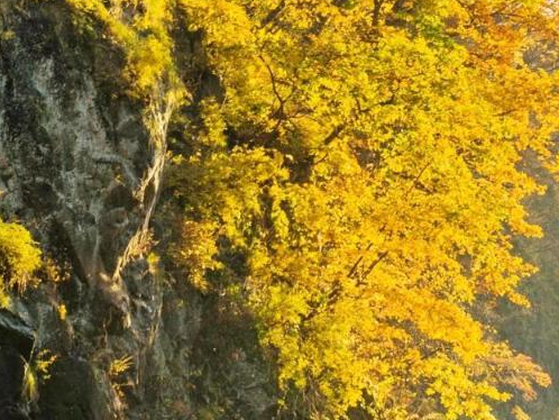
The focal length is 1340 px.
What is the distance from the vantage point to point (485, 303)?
59.3m

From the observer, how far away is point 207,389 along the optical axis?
3000 cm

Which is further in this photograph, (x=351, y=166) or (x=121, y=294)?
(x=351, y=166)

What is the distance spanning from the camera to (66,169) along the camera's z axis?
24977 millimetres

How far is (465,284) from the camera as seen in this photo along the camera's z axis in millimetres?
34212

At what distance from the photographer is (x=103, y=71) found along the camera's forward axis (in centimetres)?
2640

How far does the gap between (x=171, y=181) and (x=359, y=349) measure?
782 centimetres

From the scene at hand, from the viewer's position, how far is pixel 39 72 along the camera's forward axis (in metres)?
25.0

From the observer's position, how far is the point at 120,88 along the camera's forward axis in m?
26.6

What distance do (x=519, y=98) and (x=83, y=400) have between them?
17.1 metres

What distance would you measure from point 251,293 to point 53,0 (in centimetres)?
889

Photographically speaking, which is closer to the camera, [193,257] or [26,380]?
[26,380]

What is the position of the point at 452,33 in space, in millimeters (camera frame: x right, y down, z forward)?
(4685, -4810, 37305)

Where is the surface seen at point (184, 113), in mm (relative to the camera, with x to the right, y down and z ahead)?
(-2174, -2201, 30677)

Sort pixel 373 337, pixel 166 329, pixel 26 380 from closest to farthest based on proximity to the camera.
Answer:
pixel 26 380 → pixel 166 329 → pixel 373 337

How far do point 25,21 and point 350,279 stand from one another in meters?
11.1

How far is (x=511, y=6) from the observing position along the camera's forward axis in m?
37.7

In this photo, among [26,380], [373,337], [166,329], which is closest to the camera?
[26,380]

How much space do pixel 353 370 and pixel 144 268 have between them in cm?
638

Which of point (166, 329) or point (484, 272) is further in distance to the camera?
point (484, 272)

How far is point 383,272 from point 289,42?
20.0 feet

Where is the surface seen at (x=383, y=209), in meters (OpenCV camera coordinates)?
(2.45, -0.01, 32.36)

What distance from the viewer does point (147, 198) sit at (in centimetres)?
2737
